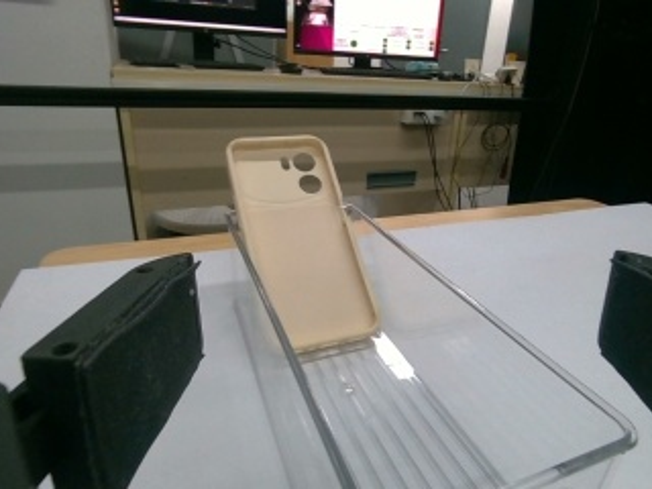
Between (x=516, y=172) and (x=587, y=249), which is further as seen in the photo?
(x=516, y=172)

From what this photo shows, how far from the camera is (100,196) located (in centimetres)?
134.4

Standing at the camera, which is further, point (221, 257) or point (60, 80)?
point (60, 80)

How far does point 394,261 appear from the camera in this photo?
0.30m

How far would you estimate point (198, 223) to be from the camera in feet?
6.38

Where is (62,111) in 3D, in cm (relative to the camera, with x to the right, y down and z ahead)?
(-71.7, -36.4, 123.3)

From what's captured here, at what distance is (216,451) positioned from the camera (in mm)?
220

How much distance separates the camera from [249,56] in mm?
1933

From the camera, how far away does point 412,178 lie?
1748 millimetres

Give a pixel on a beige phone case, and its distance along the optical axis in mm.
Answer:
(302,245), 321 mm

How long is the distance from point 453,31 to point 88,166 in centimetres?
193.1

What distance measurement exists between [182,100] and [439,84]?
3.264 ft

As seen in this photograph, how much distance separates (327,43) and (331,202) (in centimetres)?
163.5

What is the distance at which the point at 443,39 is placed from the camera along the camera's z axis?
230.3 centimetres

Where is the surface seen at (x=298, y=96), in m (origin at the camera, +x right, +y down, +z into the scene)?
(-0.068, -0.378, 1.130)

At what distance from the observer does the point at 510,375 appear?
0.624ft

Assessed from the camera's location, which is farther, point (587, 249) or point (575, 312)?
point (587, 249)

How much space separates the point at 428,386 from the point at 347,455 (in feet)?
0.23

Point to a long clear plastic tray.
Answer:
[490,406]
